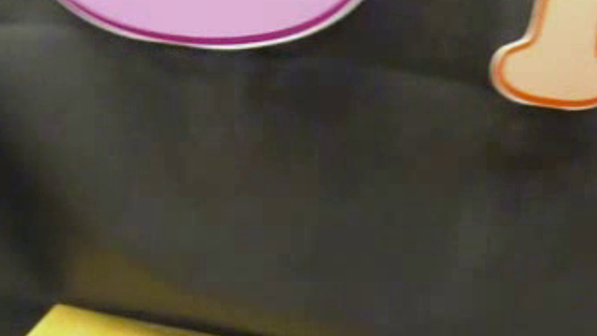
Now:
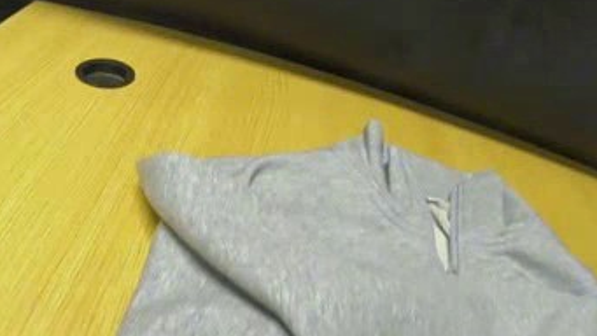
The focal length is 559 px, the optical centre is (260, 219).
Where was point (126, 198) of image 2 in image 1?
out of view
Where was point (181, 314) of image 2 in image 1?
out of view
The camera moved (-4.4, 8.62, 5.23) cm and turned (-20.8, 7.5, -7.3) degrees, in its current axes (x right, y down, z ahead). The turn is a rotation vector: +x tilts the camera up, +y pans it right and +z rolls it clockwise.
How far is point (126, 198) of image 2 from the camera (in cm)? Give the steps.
Match in image 1: out of view, so can't triangulate
Estimated depth ≈ 36.1 cm
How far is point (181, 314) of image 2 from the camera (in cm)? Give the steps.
Match in image 1: out of view, so can't triangulate
Estimated depth ≈ 26.4 cm
